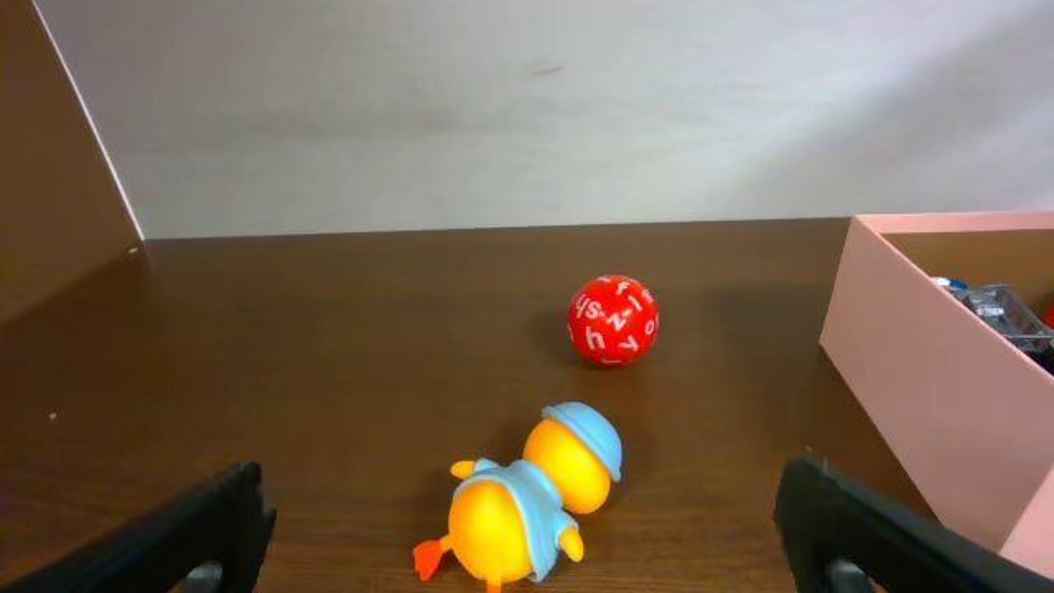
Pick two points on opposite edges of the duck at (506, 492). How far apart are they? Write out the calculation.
Actual size ≈ 7.2 cm
Edge pixels: (452, 466), (576, 526)
Size in the image = √((576 - 452)² + (526 - 466)²) = 138 px
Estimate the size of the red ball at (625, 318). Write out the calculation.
Actual size ≈ 6.2 cm
Edge pixels: (569, 324), (657, 315)
Size in the image = √((657 - 569)² + (324 - 315)²) = 88 px
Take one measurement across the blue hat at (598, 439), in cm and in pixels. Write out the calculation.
Actual size ≈ 4.3 cm
Edge pixels: (560, 405), (622, 460)
Size in the image = √((622 - 560)² + (460 - 405)²) = 83 px
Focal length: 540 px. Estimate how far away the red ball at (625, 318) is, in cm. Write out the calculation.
Distance from the camera = focal length × actual size / size in the image = 540 × 6.2 / 88 = 38.0 cm
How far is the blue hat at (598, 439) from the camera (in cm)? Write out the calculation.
Distance from the camera = focal length × actual size / size in the image = 540 × 4.3 / 83 = 28.0 cm
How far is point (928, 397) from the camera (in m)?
0.272
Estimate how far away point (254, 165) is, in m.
0.634
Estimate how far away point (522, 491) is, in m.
0.248
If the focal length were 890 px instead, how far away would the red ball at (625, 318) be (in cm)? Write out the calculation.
Distance from the camera = focal length × actual size / size in the image = 890 × 6.2 / 88 = 62.7 cm
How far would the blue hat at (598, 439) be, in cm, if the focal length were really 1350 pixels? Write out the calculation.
Distance from the camera = focal length × actual size / size in the image = 1350 × 4.3 / 83 = 69.9 cm
